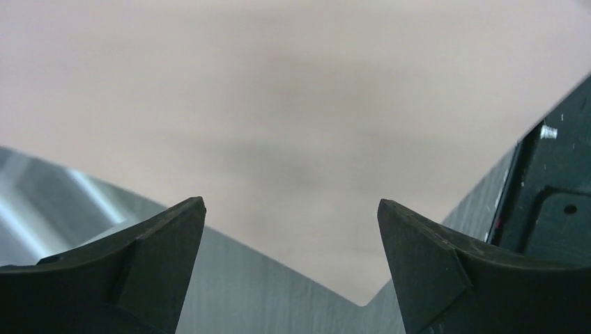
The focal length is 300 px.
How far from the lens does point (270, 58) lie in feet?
0.704

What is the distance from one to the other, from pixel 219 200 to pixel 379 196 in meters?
0.133

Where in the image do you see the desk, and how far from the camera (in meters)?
(244, 278), 0.277 meters

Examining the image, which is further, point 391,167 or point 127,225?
point 127,225

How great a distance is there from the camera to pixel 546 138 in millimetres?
182

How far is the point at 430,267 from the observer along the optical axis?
9.3cm

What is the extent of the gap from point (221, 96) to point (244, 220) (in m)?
0.105

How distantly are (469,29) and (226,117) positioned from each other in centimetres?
17.4

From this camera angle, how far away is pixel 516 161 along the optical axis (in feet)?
0.629

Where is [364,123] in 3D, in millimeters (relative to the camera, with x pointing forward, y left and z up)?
(210, -48, 31)

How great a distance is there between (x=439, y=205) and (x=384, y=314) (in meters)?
0.105

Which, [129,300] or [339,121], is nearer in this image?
[129,300]

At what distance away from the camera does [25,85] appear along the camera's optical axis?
9.75 inches

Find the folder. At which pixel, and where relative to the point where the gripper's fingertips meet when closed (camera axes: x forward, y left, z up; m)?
(279, 104), offset (0.073, 0.009, 0.065)

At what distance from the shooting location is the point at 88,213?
275mm

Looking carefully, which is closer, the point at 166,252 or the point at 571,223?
the point at 166,252

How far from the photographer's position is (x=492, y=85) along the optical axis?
18.3cm

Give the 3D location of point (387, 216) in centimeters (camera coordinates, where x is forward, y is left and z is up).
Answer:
(13.5, -4.1, -2.2)

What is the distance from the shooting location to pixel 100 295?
0.070 m
